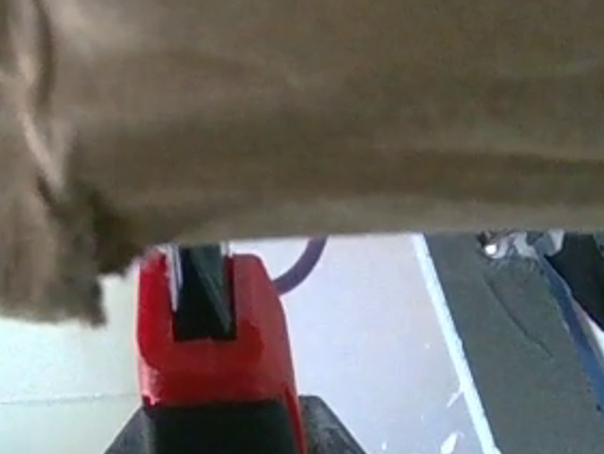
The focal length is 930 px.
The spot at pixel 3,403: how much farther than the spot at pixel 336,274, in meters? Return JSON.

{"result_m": 1.104}

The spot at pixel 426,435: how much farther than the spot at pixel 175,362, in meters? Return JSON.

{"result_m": 0.246}

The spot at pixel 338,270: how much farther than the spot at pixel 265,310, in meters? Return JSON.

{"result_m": 0.334}

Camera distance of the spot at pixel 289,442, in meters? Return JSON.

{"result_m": 0.100}

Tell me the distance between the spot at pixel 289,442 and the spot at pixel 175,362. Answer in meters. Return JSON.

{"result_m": 0.015}

